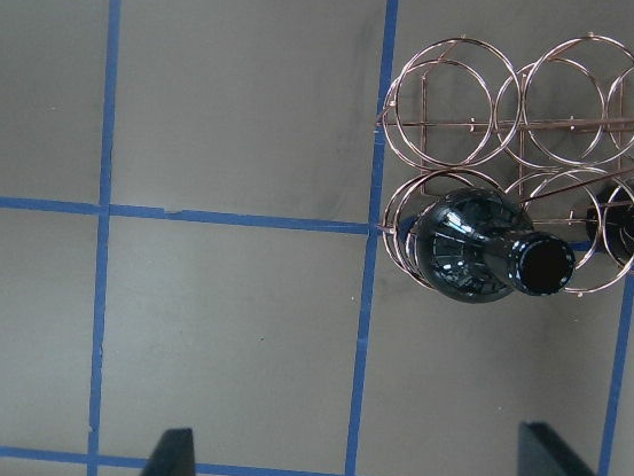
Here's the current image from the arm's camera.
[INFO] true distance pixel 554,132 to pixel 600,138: 4.0 centimetres
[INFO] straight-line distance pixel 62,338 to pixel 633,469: 55.2 centimetres
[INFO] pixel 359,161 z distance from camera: 47.6 centimetres
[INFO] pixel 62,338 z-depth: 49.3 centimetres
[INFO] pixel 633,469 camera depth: 49.9 centimetres
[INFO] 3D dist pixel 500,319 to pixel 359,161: 19.5 centimetres
